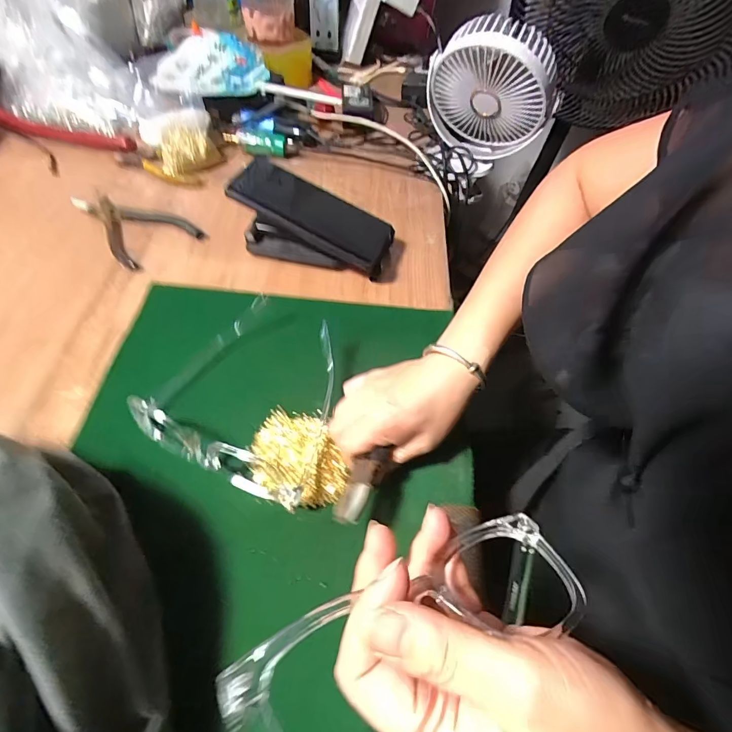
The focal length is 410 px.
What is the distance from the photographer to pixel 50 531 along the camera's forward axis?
0.635 feet

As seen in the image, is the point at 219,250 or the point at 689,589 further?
the point at 219,250

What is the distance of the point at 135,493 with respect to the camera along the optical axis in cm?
30.8

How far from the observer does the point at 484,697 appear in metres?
0.124

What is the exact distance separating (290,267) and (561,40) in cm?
72.1

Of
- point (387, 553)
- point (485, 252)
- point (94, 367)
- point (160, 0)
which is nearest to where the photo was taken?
point (387, 553)

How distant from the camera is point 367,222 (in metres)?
0.442

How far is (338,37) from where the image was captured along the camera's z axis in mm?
719

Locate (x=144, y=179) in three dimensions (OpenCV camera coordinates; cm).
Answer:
(-27.5, -23.2, 50.6)

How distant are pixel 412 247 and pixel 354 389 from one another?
0.727ft

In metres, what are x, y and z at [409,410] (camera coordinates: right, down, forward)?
(0.030, 0.031, 0.282)

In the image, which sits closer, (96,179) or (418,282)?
(418,282)

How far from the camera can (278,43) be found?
0.632 m

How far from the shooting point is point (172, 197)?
481mm

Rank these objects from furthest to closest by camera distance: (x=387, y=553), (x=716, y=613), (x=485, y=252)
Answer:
(x=485, y=252) → (x=716, y=613) → (x=387, y=553)

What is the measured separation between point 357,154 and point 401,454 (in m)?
0.434

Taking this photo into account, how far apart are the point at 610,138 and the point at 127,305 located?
1.457ft

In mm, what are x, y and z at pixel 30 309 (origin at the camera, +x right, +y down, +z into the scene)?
(-321, -54, 388)

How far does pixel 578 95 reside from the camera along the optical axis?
0.790 metres

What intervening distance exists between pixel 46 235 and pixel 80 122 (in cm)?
21.4

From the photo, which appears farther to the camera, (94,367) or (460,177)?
(460,177)

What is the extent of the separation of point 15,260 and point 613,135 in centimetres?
56.4

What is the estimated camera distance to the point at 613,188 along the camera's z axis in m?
0.277
